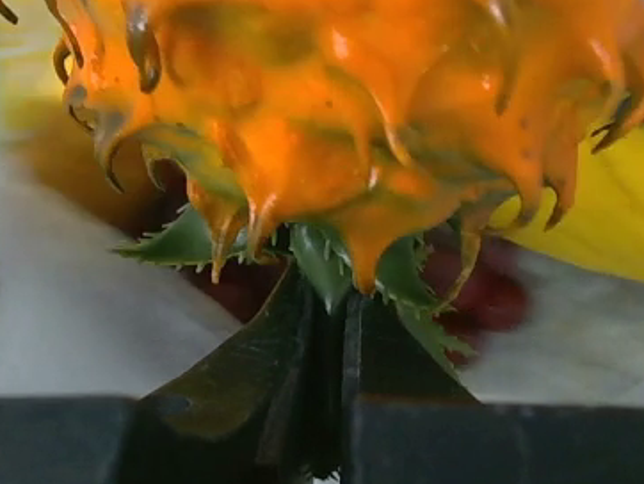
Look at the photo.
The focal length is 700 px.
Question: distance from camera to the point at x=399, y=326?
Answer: 10.5 centimeters.

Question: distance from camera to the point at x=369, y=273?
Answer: 10.4 centimeters.

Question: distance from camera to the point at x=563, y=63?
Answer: 8.9 centimeters.

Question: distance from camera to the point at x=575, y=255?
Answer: 24.4 centimeters.

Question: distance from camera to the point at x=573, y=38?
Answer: 8.8 centimeters.

